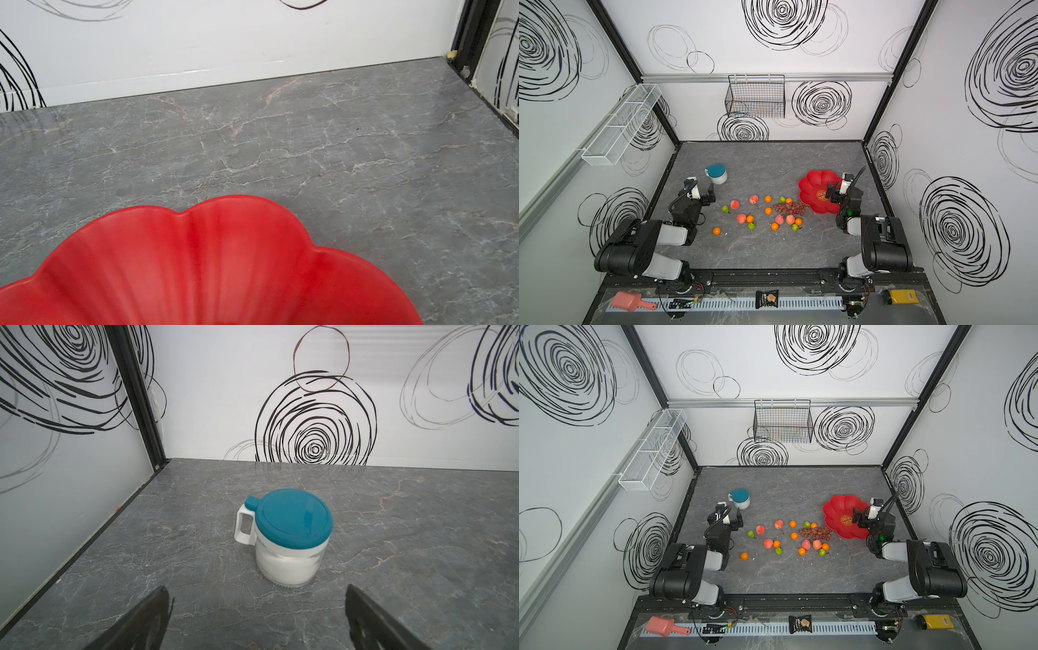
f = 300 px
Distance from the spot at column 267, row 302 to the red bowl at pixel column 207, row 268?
4.4cm

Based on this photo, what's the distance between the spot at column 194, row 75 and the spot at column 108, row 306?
33.8cm

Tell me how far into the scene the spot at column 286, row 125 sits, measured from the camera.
33.8cm

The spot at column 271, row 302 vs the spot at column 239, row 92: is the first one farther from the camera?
no

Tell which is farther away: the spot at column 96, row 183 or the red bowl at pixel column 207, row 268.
the spot at column 96, row 183

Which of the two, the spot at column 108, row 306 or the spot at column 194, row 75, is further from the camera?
the spot at column 194, row 75

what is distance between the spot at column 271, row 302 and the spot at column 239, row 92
28.3cm

